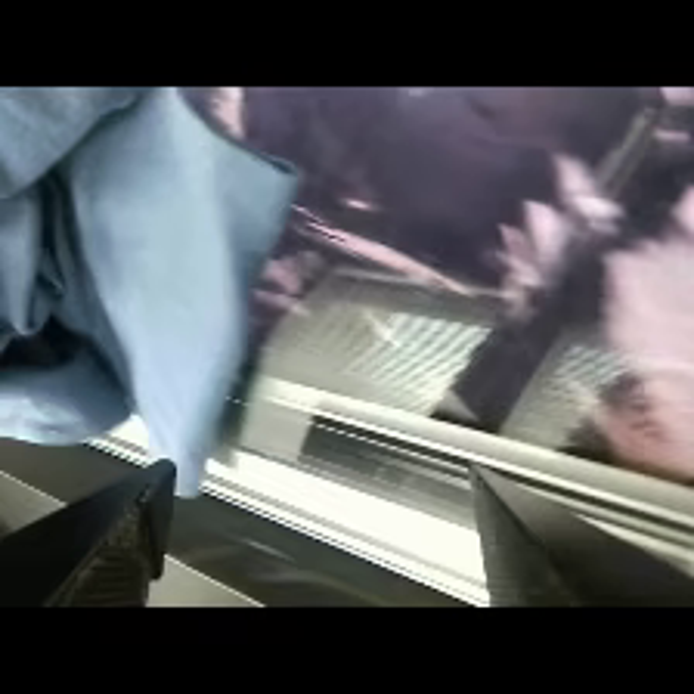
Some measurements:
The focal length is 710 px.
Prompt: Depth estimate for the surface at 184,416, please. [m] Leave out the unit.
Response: 0.247

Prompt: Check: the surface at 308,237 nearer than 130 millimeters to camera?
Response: nope

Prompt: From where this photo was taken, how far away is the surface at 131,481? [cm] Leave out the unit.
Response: 17.6

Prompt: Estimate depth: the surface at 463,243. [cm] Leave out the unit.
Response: 16.7

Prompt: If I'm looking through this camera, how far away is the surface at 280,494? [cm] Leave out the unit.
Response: 29.6

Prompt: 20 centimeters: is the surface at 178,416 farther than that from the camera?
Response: yep

